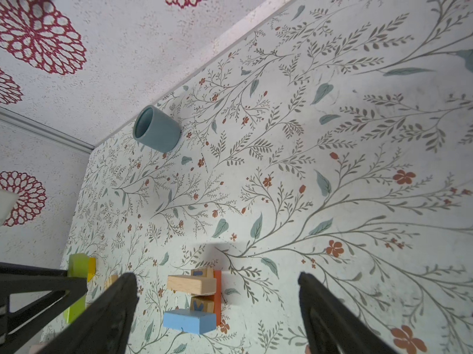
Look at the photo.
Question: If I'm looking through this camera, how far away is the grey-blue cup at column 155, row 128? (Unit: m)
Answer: 0.39

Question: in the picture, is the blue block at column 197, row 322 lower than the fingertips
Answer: yes

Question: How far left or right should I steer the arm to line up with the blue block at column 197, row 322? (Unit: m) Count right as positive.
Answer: -0.02

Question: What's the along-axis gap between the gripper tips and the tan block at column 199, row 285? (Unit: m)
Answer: 0.08

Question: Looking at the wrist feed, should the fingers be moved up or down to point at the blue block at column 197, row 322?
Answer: down

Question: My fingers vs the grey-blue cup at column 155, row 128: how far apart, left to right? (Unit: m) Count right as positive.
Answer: -0.12

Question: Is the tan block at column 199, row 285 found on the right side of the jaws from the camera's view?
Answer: no

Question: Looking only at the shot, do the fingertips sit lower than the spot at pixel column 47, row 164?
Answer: yes

